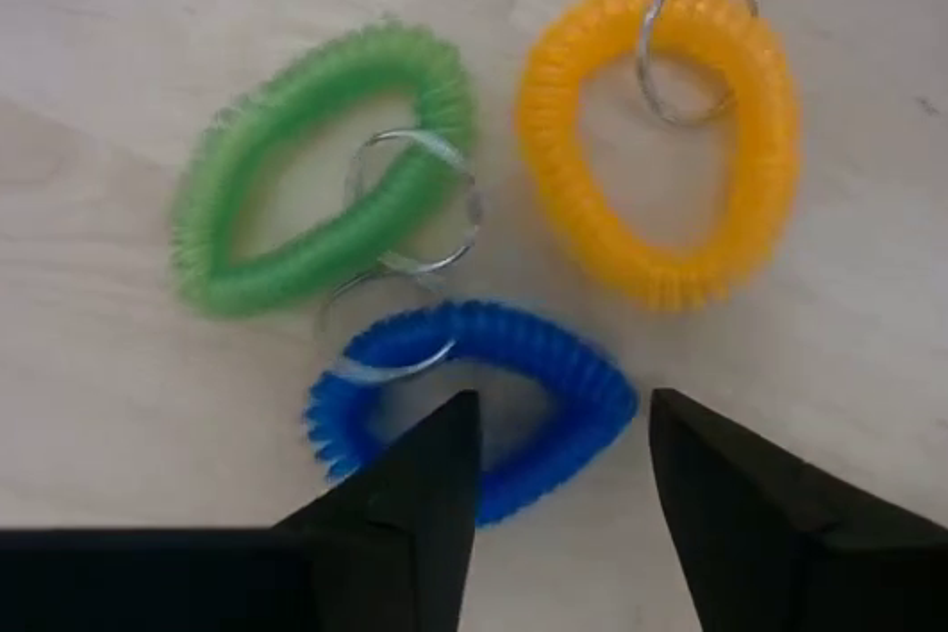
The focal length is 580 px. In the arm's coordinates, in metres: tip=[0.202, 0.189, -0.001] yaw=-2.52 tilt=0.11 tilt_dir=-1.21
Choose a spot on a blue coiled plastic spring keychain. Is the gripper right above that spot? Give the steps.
Blue coiled plastic spring keychain: at (493, 334)
Going straight down, the gripper lands at: (562, 412)
Offset right in the picture ≈ -0.013 m
Offset up in the picture ≈ 0.017 m
Picture right, in the arm's axes = (cos(yaw), sin(yaw)) = (cos(-2.52), sin(-2.52)) = (-0.813, -0.582)
Picture up, in the arm's axes = (-sin(yaw), cos(yaw)) = (0.582, -0.813)
Move = offset right × picture right + offset up × picture up = -0.013 × (-0.813, -0.582) + 0.017 × (0.582, -0.813) = (0.020, -0.006) m
Goal = tip + move = (0.202, 0.189) + (0.020, -0.006) = (0.222, 0.183) m
Distance to move = √(0.020² + (-0.006)²) = 0.021 m
Lined up (within 0.02 m)? 0.021 ≥ 0.02, so no
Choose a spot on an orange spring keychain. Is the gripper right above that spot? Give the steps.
Orange spring keychain: at (704, 31)
Going straight down, the gripper lands at: (562, 412)
Offset right in the picture ≈ 0.021 m
Offset up in the picture ≈ 0.065 m
Picture right, in the arm's axes = (cos(yaw), sin(yaw)) = (cos(-2.52), sin(-2.52)) = (-0.813, -0.582)
Picture up, in the arm's axes = (-sin(yaw), cos(yaw)) = (0.582, -0.813)
Move = offset right × picture right + offset up × picture up = 0.021 × (-0.813, -0.582) + 0.065 × (0.582, -0.813) = (0.021, -0.065) m
Goal = tip + move = (0.202, 0.189) + (0.021, -0.065) = (0.223, 0.124) m
Distance to move = √(0.021² + (-0.065)²) = 0.068 m
Lined up (within 0.02 m)? 0.068 ≥ 0.02, so no
